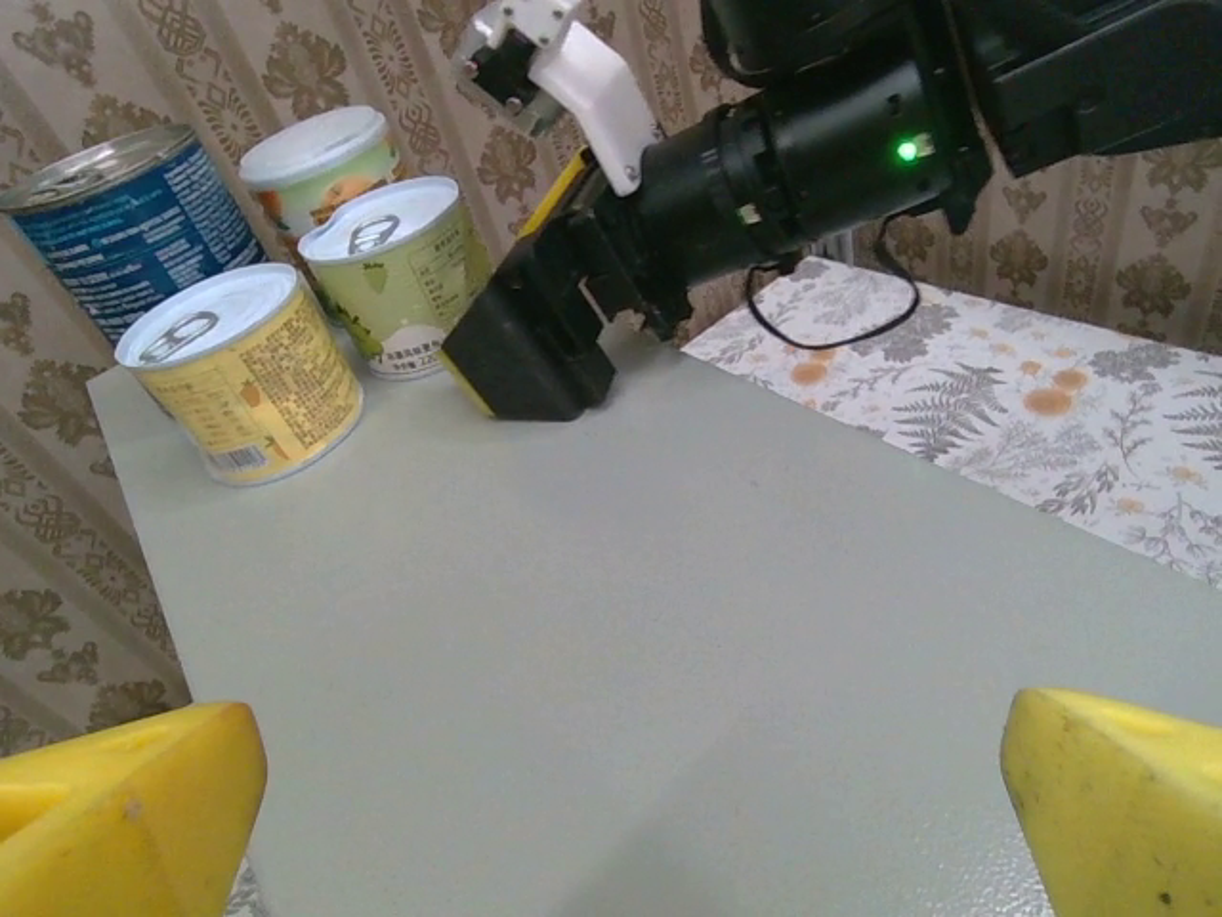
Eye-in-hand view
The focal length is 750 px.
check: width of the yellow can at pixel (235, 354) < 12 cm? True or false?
True
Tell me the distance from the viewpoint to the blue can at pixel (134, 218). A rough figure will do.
Roughly 30 cm
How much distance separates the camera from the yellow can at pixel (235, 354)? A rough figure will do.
Roughly 27 cm
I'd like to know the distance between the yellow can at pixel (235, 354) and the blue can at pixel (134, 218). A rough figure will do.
Roughly 9 cm
